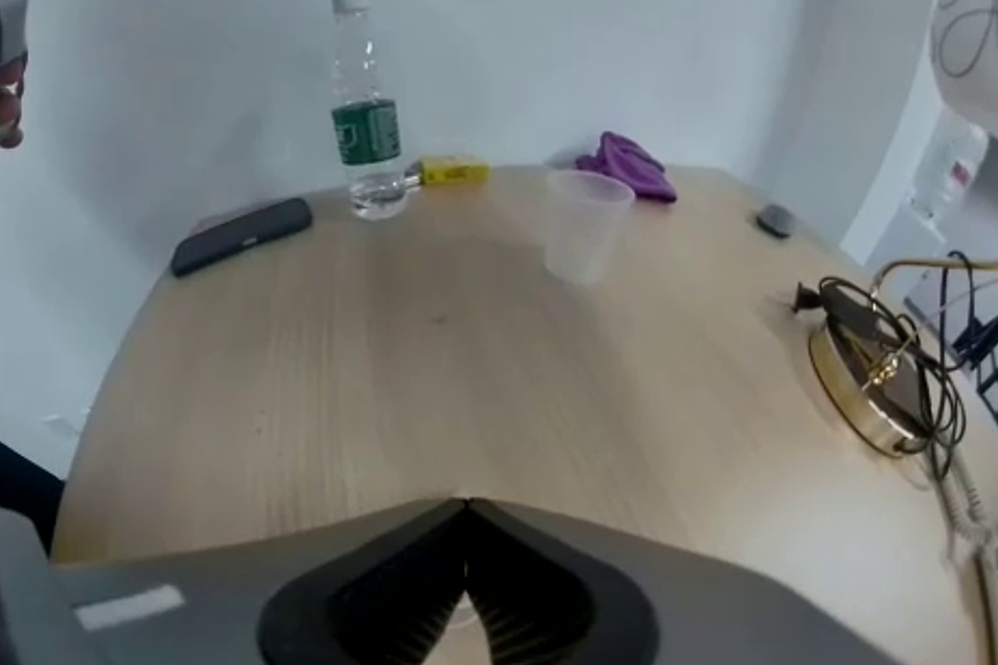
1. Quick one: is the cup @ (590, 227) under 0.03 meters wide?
No
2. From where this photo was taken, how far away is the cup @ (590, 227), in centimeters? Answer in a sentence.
The camera is separated from the cup @ (590, 227) by 23.1 centimeters.
